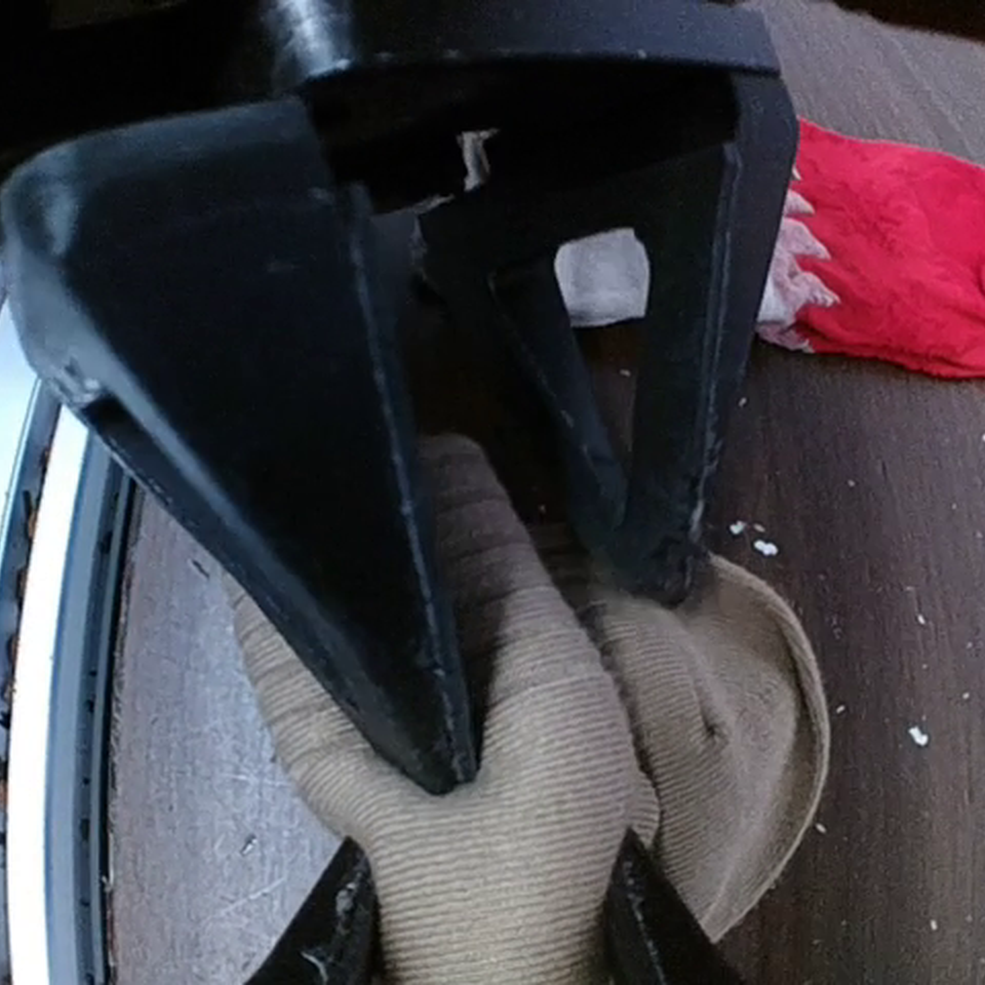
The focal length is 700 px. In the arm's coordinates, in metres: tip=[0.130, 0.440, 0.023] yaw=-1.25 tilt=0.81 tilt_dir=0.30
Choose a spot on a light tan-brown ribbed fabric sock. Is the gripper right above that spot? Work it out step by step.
Light tan-brown ribbed fabric sock: pixel (493, 871)
Where the gripper would land: (491, 861)
Gap right in the image ≈ 0.000 m
Gap up in the image ≈ 0.002 m
Image right, in the arm's axes = (cos(yaw), sin(yaw)) = (cos(-1.25), sin(-1.25)) = (0.315, -0.949)
Image up, in the arm's axes = (-sin(yaw), cos(yaw)) = (0.949, 0.315)
Move = gap right * image right + gap up * image up = 0.000 * (0.315, -0.949) + 0.002 * (0.949, 0.315) = (0.002, 0.001) m
Target = tip + move = (0.130, 0.440) + (0.002, 0.001) = (0.132, 0.441) m
Length of the move = sqrt(0.002^2 + 0.001^2) = 0.002 m
Lined up (within 0.02 m)? 0.002 < 0.02, so yes
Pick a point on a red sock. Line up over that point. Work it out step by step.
Red sock: pixel (967, 271)
Where the gripper would land: (491, 861)
Gap right in the image ≈ 0.126 m
Gap up in the image ≈ 0.119 m
Image right, in the arm's axes = (cos(yaw), sin(yaw)) = (cos(-1.25), sin(-1.25)) = (0.315, -0.949)
Image up, in the arm's axes = (-sin(yaw), cos(yaw)) = (0.949, 0.315)
Move = gap right * image right + gap up * image up = 0.126 * (0.315, -0.949) + 0.119 * (0.949, 0.315) = (0.153, -0.082) m
Target = tip + move = (0.130, 0.440) + (0.153, -0.082) = (0.283, 0.358) m
Length of the move = sqrt(0.153^2 + (-0.082)^2) = 0.174 m
Lined up to begin with (within 0.02 m)? 0.174 >= 0.02, so no
